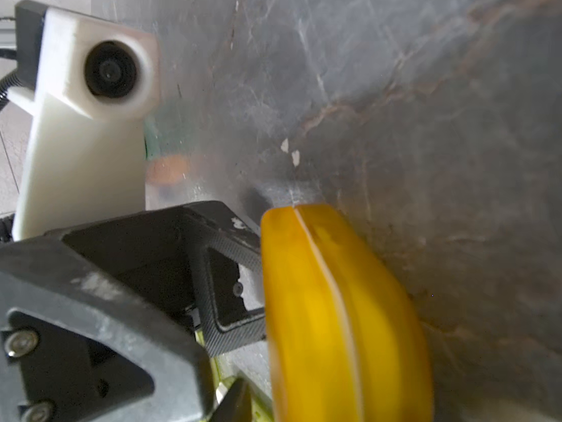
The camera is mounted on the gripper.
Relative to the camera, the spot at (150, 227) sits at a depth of 5.9 inches.
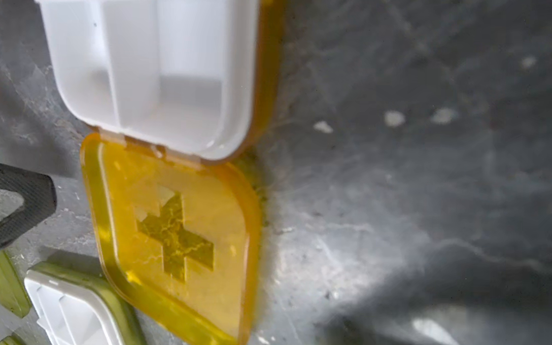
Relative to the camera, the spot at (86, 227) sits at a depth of 6.0 inches.
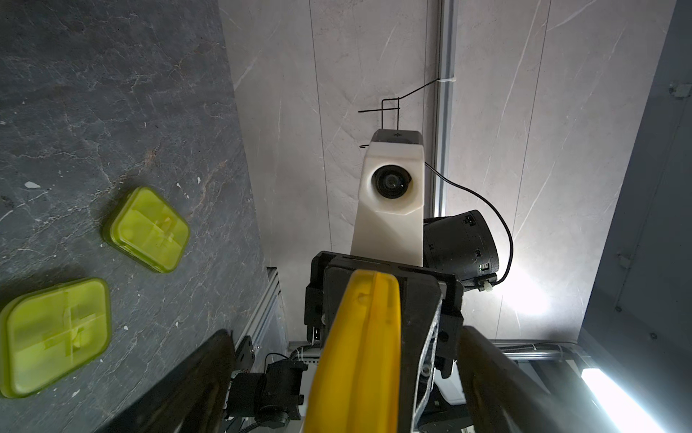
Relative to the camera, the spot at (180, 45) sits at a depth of 14.7 inches.
